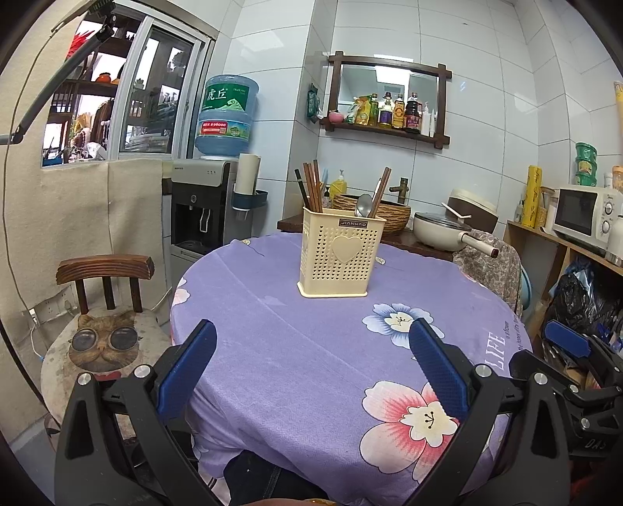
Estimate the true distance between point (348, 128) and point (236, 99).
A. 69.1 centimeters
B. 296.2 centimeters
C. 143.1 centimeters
A. 69.1 centimeters

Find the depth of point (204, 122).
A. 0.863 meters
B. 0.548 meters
A. 0.863 meters

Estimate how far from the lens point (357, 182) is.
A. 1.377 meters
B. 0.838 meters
A. 1.377 meters

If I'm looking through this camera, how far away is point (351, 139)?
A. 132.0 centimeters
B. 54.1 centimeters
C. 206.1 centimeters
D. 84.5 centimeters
A. 132.0 centimeters

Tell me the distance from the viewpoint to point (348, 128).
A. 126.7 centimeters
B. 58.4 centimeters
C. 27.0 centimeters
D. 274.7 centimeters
A. 126.7 centimeters

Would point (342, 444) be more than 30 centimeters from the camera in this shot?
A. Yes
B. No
B. No

